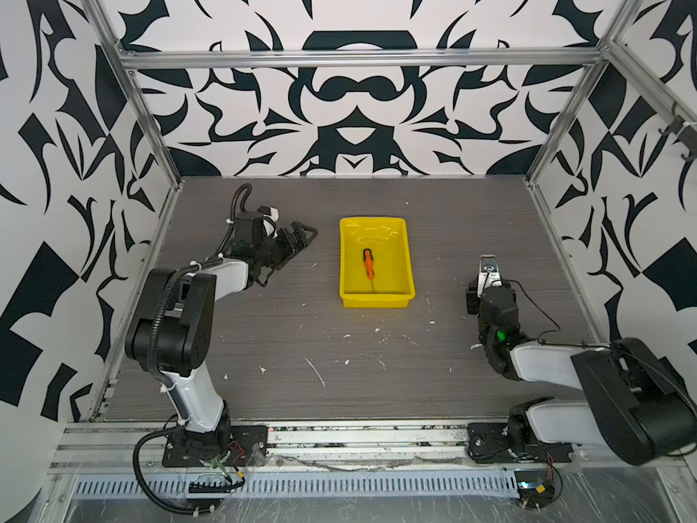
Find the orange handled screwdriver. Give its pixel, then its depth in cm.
(367, 253), 102.4 cm
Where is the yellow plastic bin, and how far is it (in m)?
(387, 238), 1.081 m
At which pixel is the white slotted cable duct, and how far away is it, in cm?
(104, 485), 71.6 cm
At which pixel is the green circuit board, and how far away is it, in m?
(533, 486), 0.720 m
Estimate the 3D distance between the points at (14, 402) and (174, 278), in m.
0.410
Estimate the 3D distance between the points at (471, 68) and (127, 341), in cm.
97.7
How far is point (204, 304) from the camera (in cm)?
50.7
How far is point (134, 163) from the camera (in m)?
1.058
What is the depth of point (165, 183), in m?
1.257
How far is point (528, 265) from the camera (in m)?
1.100
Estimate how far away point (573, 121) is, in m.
1.079
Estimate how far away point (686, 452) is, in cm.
43.5
